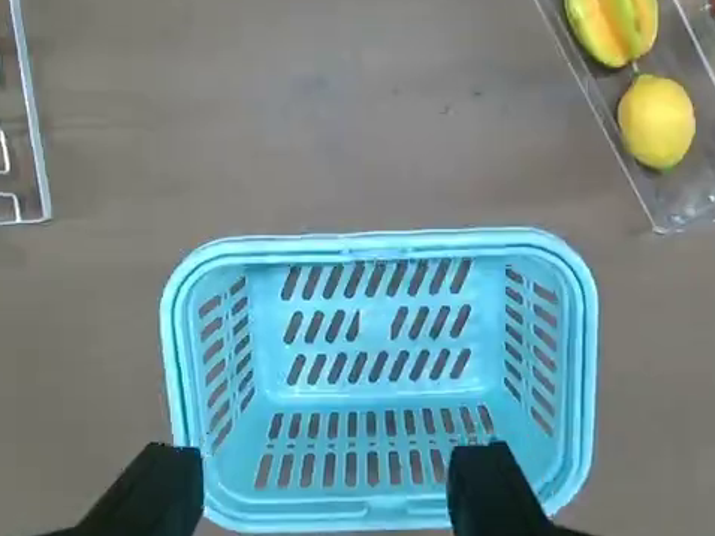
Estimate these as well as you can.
Q1. please estimate depth for the point at column 379, row 175
I need it in inches. Just the number.
A1. 23.0

Q2. Let me know the depth of the point at column 274, row 29. I need it in inches. Just the number.
A2. 22.0

Q3. So how far away from us is the point at column 114, row 99 in this picture? I need it in inches. Just the number.
A3. 22.6

